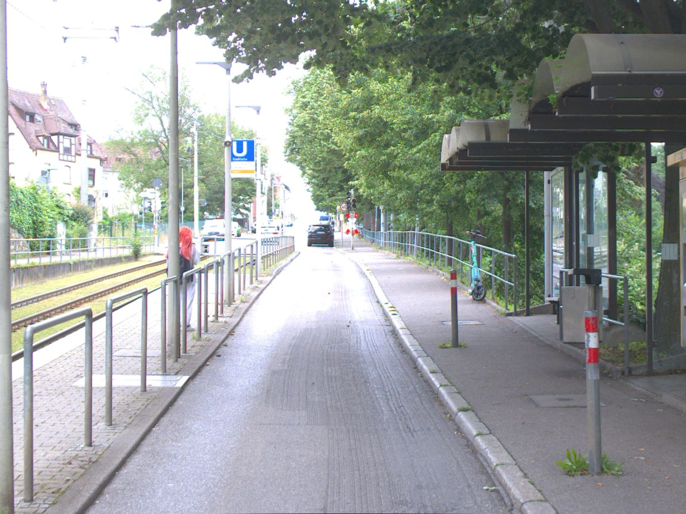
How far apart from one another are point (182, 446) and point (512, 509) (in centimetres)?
284

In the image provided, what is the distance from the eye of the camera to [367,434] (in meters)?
10.8

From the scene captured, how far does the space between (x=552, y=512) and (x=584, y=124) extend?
17.5 ft

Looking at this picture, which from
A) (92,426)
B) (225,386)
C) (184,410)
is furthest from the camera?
(225,386)

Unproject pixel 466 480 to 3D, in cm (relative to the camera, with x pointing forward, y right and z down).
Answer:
(903, 76, 136)

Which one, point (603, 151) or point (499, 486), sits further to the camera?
point (603, 151)

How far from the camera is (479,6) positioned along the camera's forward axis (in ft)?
67.2

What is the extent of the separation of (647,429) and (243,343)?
9.01 m

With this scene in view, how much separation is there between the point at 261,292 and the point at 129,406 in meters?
16.6

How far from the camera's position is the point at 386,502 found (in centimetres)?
822

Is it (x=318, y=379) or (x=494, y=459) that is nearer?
(x=494, y=459)

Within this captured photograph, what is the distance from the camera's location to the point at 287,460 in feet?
31.3

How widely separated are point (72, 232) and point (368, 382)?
55253mm

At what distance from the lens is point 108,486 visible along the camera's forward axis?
839cm

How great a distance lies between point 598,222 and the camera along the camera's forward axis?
17.9 m

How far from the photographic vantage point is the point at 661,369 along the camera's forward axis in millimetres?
13851

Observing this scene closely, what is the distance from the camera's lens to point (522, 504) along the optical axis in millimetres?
8165

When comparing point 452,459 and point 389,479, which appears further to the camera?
point 452,459

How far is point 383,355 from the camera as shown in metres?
17.4

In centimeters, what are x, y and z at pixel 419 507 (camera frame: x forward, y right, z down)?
(819, 43, 139)

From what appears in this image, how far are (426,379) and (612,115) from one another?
4.84m

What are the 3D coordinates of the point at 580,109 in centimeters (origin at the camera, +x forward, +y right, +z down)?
(1087, 176, -108)

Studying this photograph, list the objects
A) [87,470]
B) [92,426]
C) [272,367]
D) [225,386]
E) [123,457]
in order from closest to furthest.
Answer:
[87,470] < [123,457] < [92,426] < [225,386] < [272,367]
